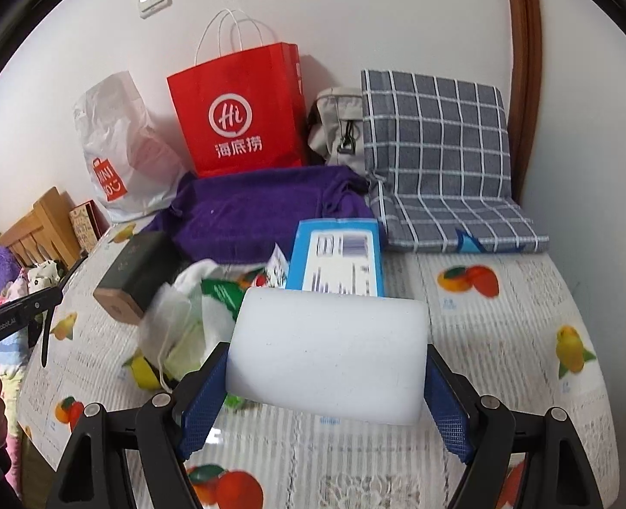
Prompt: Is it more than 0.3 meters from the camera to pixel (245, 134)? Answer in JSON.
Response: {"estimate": true}

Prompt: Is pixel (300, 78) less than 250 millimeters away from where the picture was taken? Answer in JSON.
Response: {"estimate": false}

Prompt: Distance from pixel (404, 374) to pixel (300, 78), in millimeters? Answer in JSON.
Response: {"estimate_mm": 543}

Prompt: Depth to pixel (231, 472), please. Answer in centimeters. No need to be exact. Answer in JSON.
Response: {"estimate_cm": 16}

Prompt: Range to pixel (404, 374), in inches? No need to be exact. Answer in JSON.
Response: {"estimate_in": 3}

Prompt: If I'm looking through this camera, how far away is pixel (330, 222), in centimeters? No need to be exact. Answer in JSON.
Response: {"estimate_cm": 29}

